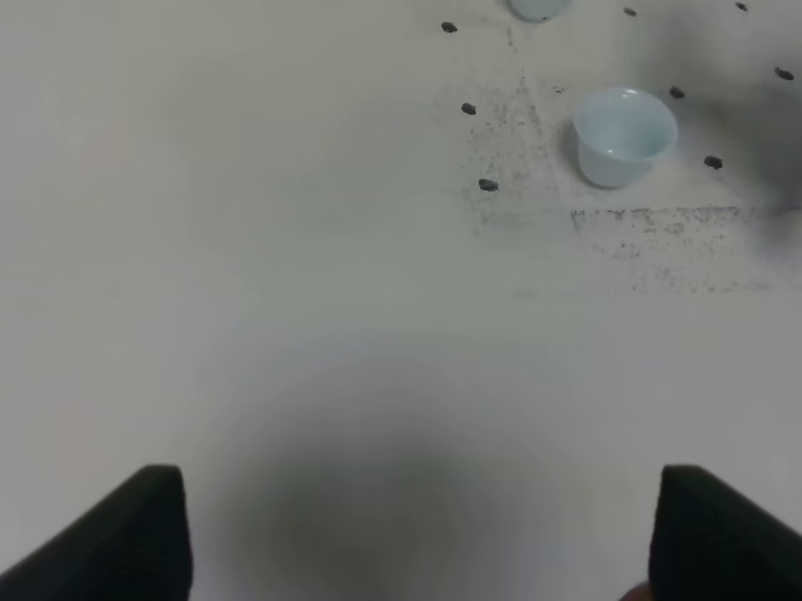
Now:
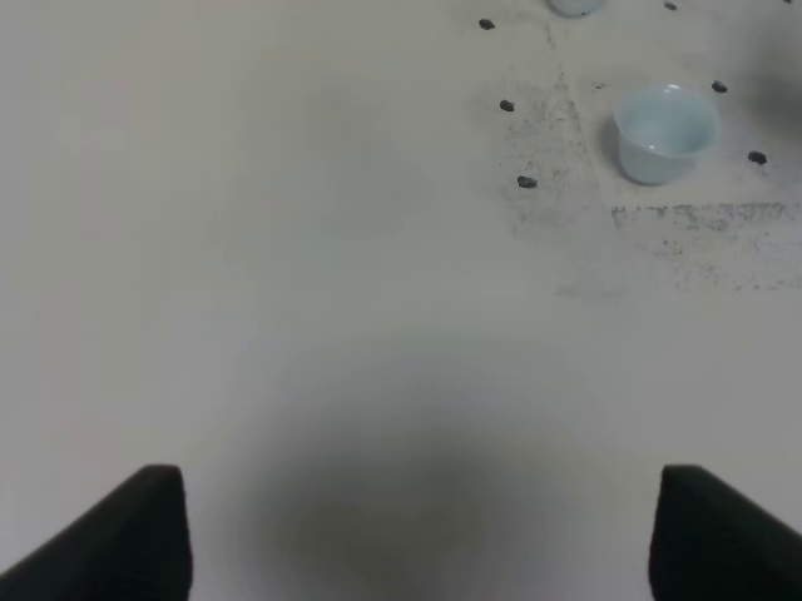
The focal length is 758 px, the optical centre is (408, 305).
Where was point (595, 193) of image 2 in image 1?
[555, 196]
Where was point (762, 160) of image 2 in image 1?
[718, 165]
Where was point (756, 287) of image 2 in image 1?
[711, 289]
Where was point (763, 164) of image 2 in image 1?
[719, 169]
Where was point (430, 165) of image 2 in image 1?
[392, 168]
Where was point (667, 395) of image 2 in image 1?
[624, 395]
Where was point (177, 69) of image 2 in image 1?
[135, 68]
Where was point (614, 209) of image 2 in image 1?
[573, 212]
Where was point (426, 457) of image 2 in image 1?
[388, 460]
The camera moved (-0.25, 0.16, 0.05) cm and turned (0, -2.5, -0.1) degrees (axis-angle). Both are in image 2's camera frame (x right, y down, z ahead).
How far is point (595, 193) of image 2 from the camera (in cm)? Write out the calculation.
Same point in image 1: (555, 196)
Lens distortion: small
With the camera's turn undone = (555, 196) rotated by (0, 2.5, 0.1) degrees = (590, 195)
Disparity in x = 590 − 595 = -5 px, too small to triangulate
Depth by eye ≈ 43.8 cm
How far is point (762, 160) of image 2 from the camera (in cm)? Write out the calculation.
Same point in image 1: (718, 165)
Lens distortion: small
With the camera's turn undone = (718, 165) rotated by (0, 2.5, 0.1) degrees = (758, 163)
Disparity in x = 758 − 762 = -4 px, too small to triangulate
Depth by eye ≈ 45.7 cm
